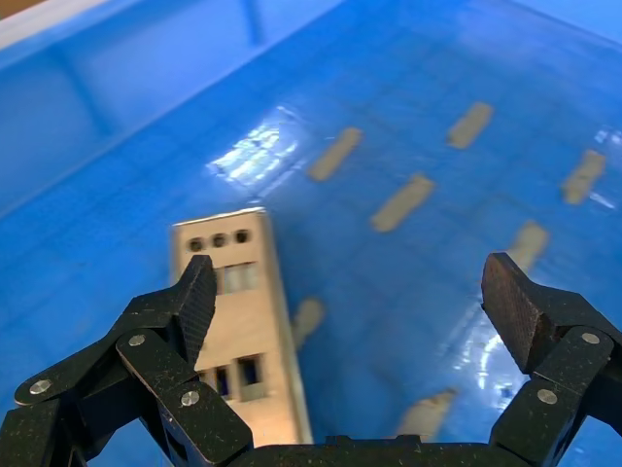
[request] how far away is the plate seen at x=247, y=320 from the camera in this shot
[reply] 18.8 cm.
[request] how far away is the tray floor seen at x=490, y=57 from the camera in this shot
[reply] 32.0 cm.
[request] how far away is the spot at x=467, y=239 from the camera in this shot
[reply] 23.5 cm.
